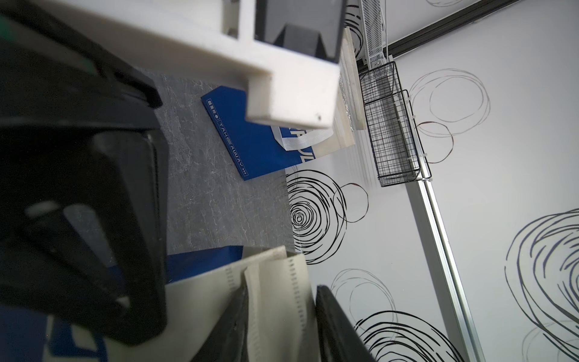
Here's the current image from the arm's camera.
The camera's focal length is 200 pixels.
left/right distance from the fingertips to the white carry strap
[mm] Leave out the unit. Positive means right. 14
Suppose you drive the end effector forward by 180 mm. Would you still come up short of the white carry strap? Yes
